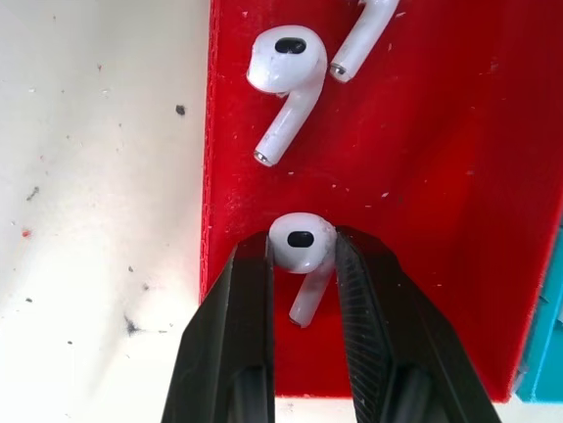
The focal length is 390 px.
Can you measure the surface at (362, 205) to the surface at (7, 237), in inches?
Best guess: 3.9 in.
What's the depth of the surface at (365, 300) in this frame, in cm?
7.0 cm from the camera.
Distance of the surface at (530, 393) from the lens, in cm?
Maybe 9.0 cm.
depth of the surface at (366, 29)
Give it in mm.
Looks like 86 mm.
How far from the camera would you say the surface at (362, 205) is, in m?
It's 0.105 m away.
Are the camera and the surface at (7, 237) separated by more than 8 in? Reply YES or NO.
NO.
